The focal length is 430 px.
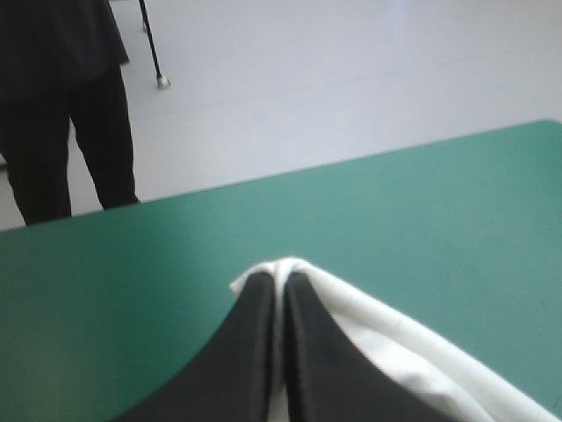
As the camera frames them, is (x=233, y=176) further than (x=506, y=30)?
No

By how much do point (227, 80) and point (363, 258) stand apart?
2121 millimetres

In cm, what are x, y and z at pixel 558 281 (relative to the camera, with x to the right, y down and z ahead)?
(41.7, 13.7, 65.2)

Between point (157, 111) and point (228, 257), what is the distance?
74.48 inches

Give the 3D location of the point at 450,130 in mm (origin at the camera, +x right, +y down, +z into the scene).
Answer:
(874, -297, 2204)

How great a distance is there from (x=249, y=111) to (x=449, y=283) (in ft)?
6.148

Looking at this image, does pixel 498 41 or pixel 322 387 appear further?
pixel 498 41

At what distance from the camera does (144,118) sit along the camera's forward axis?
2.372 m

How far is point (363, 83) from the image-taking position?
255.5cm

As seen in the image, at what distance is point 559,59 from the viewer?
2.671 metres

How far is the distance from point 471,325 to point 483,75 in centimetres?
234.0

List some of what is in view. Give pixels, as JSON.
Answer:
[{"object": "T-shirt", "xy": [386, 343]}]

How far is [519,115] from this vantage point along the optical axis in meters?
2.269

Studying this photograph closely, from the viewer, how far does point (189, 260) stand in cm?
69.8

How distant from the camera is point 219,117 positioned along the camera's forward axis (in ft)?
7.719

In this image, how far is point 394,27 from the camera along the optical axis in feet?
10.073

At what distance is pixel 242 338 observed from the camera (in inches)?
3.25
